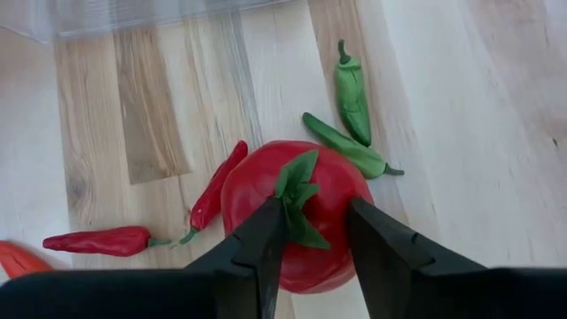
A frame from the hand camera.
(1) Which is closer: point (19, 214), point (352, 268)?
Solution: Should be point (352, 268).
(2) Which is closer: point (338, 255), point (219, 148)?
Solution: Should be point (338, 255).
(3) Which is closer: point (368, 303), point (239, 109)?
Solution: Should be point (368, 303).
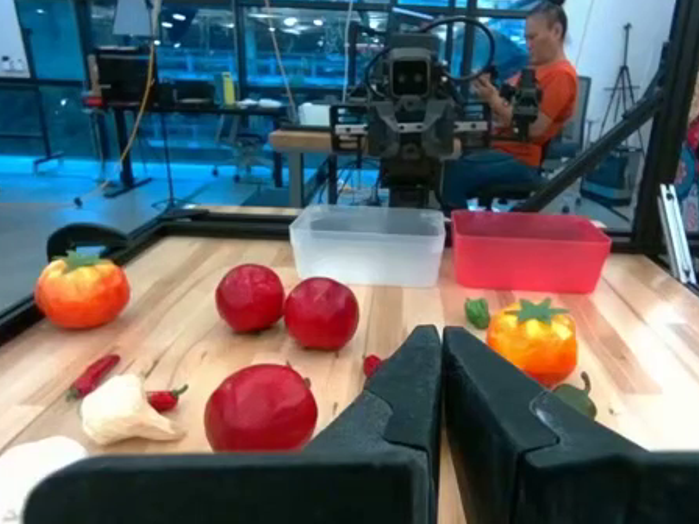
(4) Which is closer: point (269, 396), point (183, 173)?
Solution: Should be point (269, 396).
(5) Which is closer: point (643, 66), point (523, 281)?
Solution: Should be point (523, 281).
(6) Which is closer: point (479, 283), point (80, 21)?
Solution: Should be point (479, 283).
